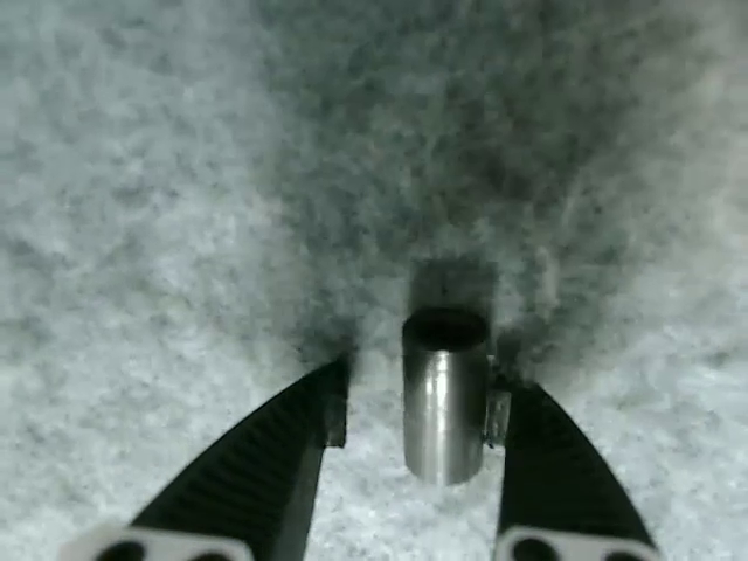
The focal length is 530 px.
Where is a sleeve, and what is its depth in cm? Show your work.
Position in the image: (444, 399)
Edges: (445, 306), (448, 484)
Span in pixels = sqrt((448 - 445)^2 + (484 - 306)^2) = 178 px
True span ≈ 3.8 cm
Depth = focal length * true span / span in pixels = 530 * 3.8 / 178 = 11.3 cm
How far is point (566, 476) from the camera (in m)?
0.091
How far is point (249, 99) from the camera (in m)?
0.098
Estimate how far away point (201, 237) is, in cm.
10.7
